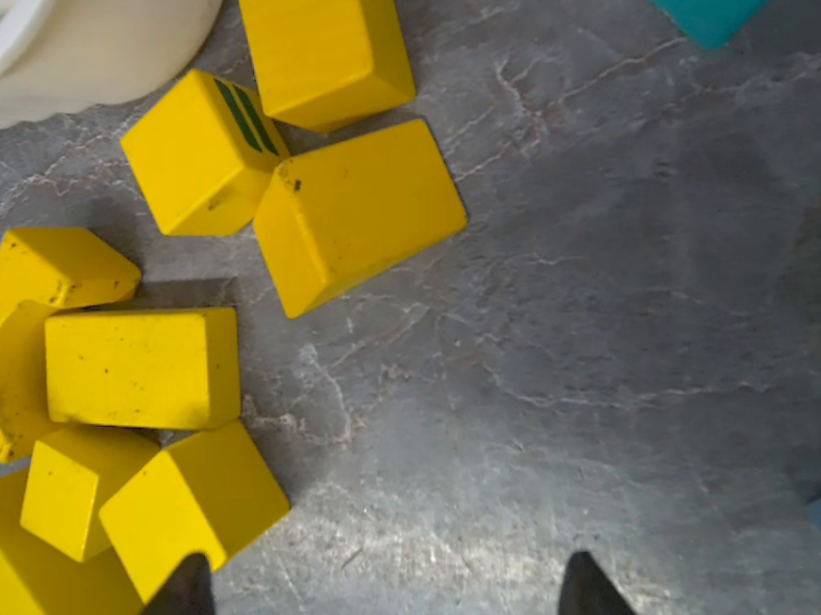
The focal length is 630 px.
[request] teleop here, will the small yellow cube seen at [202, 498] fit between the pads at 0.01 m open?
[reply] no
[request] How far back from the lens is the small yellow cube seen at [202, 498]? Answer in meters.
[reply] approximately 0.156 m
